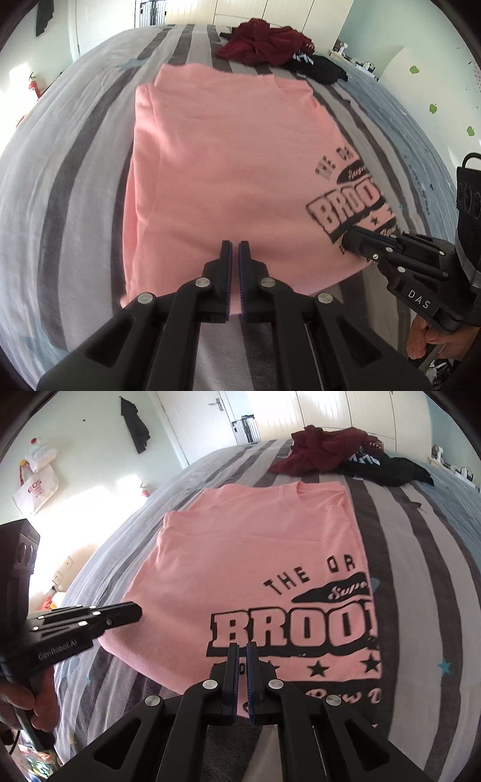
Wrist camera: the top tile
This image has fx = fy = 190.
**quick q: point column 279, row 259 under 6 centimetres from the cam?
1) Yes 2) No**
2

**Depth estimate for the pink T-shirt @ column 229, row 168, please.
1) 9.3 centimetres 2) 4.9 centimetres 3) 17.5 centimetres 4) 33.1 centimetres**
3

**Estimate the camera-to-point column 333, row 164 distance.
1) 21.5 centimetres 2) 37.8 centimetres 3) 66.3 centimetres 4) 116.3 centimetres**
1

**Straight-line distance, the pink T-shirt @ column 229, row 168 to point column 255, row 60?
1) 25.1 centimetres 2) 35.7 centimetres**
2

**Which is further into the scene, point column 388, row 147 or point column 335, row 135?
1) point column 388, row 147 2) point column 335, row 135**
1

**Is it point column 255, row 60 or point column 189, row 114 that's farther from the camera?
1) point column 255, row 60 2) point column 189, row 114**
1

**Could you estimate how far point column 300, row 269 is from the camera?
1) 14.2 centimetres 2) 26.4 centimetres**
1

